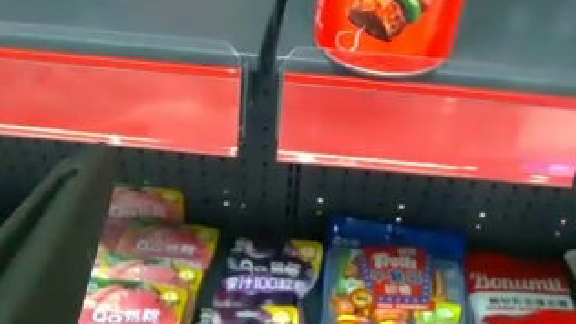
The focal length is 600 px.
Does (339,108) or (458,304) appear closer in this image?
(339,108)

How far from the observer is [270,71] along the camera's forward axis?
27.5cm

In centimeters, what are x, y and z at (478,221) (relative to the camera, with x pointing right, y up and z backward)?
(22.0, -6.9, -68.4)

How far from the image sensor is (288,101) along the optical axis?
0.260 m

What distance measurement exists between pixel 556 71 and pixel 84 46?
209mm

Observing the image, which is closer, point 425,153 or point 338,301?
point 425,153

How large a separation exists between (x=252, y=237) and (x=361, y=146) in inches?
17.97

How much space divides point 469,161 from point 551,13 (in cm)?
11.7

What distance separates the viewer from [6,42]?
0.270 metres

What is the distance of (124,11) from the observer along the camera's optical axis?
0.295m

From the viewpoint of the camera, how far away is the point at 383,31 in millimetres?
246

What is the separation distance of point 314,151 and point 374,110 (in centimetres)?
3.2

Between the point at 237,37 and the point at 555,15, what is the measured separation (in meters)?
0.172

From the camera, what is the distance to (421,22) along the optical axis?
24.3cm

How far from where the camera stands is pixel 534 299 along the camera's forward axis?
2.081 feet

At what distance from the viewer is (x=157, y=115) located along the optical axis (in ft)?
0.876

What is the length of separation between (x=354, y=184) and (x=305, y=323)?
0.555 feet

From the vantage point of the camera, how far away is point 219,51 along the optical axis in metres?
0.263

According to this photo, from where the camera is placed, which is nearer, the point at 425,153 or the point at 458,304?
the point at 425,153

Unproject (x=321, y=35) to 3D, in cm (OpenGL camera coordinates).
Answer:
(1.5, 5.5, -26.5)

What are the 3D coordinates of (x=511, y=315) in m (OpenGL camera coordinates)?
(0.234, -0.162, -0.613)
